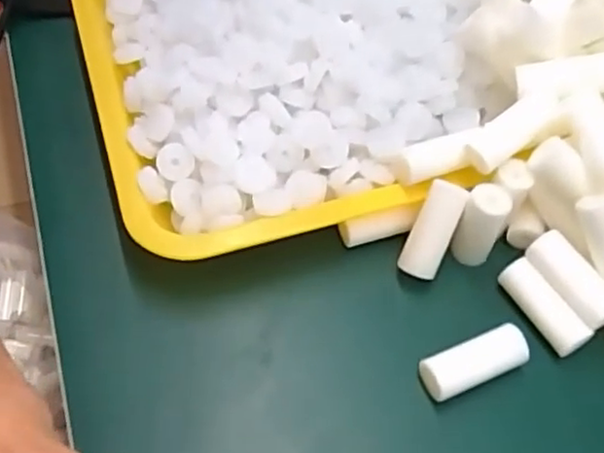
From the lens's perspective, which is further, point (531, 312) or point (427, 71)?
point (427, 71)

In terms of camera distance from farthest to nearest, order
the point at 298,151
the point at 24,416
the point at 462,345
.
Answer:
the point at 298,151 → the point at 462,345 → the point at 24,416

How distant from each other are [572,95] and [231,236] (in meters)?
0.184

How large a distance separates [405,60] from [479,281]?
0.130 m

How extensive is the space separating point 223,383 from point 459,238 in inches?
5.82

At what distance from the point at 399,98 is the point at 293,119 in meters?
0.061

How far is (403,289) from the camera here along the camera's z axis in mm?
360

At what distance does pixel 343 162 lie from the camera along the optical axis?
0.365 metres

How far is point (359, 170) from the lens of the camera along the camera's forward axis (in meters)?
0.368

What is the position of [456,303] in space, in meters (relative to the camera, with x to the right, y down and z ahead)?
(0.081, 0.040, 0.356)

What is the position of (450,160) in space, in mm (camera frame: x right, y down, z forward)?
(78, -34, 357)

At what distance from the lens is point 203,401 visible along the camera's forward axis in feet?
1.093

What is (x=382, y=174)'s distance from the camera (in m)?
0.368

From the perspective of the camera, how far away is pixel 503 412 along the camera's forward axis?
331mm

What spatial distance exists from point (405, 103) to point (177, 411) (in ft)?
0.681

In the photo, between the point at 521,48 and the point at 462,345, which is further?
the point at 521,48

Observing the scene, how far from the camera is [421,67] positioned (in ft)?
1.263

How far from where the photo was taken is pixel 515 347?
33.2cm

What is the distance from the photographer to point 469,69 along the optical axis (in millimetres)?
393

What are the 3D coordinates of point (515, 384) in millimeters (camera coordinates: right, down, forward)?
(105, 78, 338)

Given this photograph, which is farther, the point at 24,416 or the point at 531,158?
the point at 531,158

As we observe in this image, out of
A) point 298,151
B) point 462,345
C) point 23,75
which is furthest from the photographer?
point 23,75

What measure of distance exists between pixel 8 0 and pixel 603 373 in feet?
1.466
